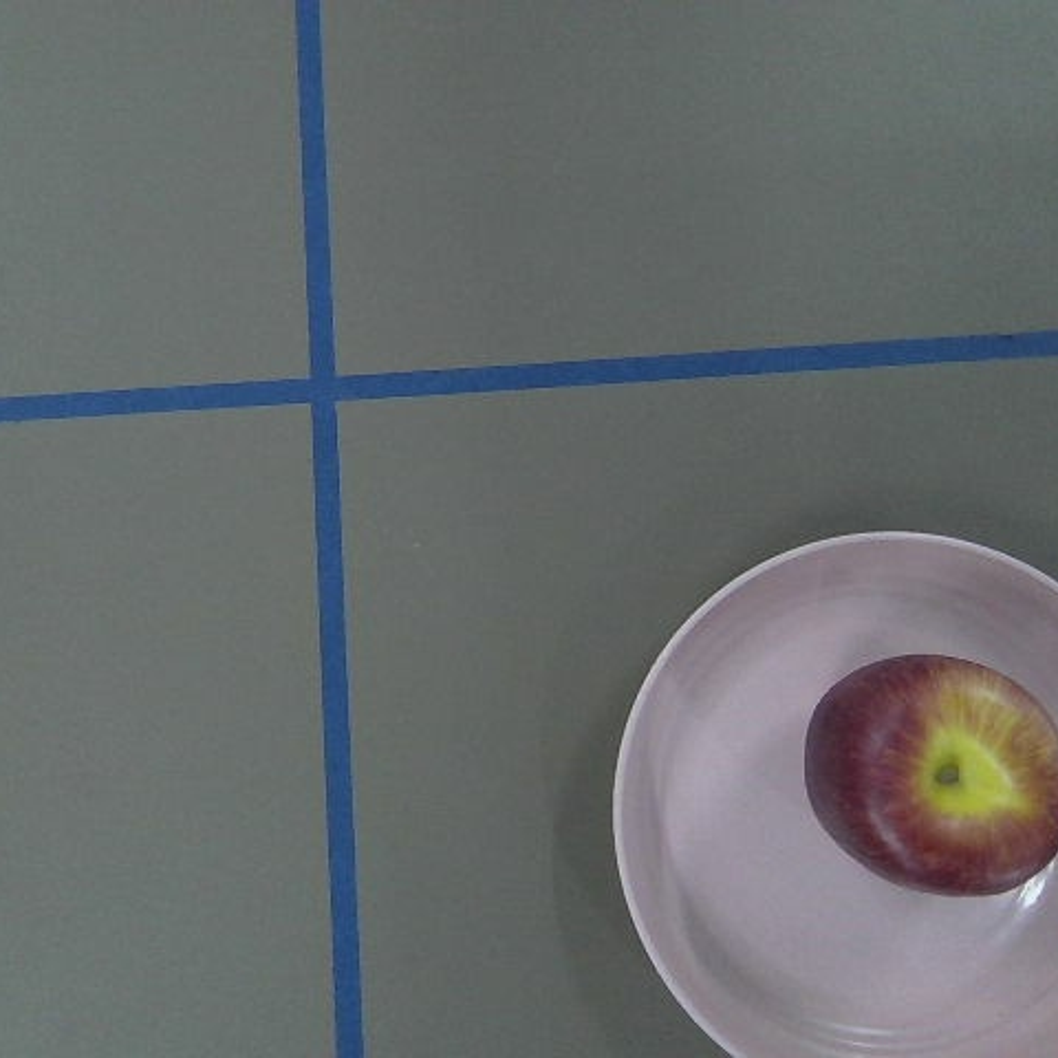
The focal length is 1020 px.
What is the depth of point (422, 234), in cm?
41.4
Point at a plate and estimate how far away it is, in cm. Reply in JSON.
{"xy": [792, 953], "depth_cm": 37.2}
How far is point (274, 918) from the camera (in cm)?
38.7
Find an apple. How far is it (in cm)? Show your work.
Position in the image: (940, 783)
Endpoints: (938, 655), (938, 891)
Apparent size = 891 - 655 = 236 px
True size ≈ 7.2 cm
Depth = focal length × true size / apparent size = 1020 × 7.2 / 236 = 31.1 cm
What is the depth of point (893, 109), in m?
0.412
